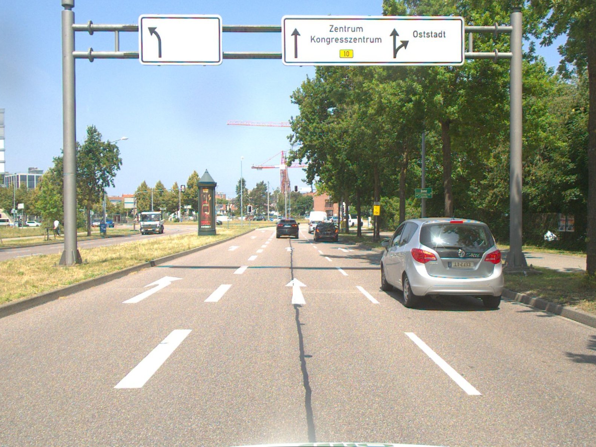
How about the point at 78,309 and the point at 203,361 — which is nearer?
the point at 203,361

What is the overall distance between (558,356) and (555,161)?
2121 centimetres

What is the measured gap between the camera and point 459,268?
32.5 feet

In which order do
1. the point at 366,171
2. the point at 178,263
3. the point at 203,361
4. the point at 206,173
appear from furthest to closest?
the point at 206,173
the point at 366,171
the point at 178,263
the point at 203,361

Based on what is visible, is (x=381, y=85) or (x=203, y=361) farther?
(x=381, y=85)

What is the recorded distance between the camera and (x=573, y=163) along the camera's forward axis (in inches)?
1025

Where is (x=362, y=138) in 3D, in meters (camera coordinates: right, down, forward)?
(3.59, -4.47, 33.23)

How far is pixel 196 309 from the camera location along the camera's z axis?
10.4 meters

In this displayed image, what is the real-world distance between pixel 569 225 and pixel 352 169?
2145 centimetres

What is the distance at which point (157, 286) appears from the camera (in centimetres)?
1377

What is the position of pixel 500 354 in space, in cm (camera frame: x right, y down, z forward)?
(236, 145, 696)

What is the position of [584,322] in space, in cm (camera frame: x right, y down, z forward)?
(452, 148, 937)

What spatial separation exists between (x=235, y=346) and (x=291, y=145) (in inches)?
1301

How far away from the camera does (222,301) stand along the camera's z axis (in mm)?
11397

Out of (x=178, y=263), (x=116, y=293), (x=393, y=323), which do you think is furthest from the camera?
(x=178, y=263)

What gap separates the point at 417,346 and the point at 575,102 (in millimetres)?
25210

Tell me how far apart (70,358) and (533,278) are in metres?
10.9

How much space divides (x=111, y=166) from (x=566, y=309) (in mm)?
56369

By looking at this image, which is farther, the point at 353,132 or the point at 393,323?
the point at 353,132

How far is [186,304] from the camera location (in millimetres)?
10796

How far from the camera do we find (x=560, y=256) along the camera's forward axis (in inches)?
852

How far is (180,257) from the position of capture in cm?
2397

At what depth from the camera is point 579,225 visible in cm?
2859
